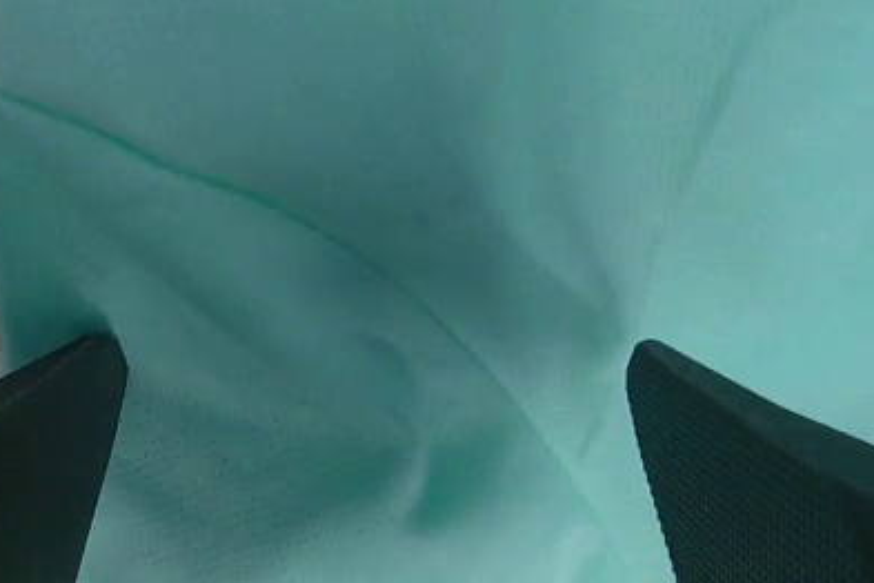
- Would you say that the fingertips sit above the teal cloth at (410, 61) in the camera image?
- no
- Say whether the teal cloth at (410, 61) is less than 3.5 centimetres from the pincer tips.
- no
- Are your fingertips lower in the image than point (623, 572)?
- no
